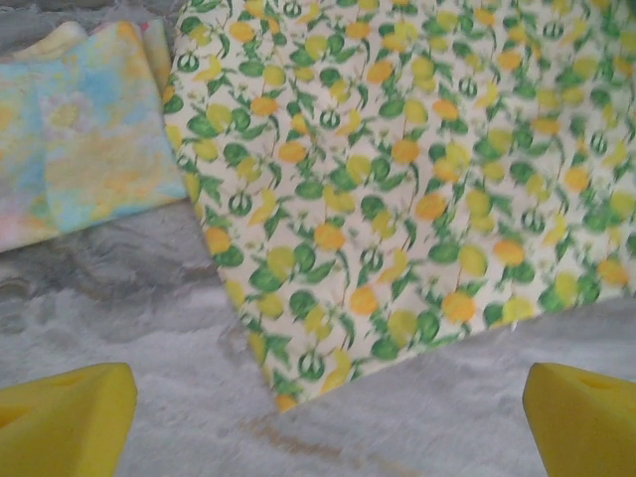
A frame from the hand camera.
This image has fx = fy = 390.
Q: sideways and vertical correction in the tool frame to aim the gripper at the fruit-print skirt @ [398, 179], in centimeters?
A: right by 5.8, then down by 2.2
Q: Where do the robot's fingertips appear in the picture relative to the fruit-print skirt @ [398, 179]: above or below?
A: below
